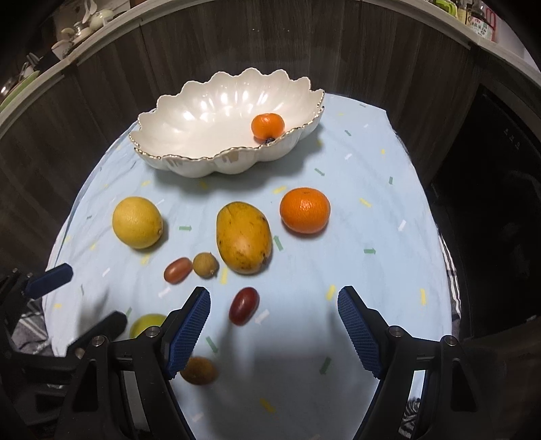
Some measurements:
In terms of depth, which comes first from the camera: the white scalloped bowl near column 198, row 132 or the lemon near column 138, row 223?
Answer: The lemon sits closer.
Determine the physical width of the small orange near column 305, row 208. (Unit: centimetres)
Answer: Approximately 4.6 cm.
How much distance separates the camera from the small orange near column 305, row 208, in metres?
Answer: I'd estimate 0.178 m.
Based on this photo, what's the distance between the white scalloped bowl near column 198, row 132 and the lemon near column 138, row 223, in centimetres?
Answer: Straight line: 21.1 cm.
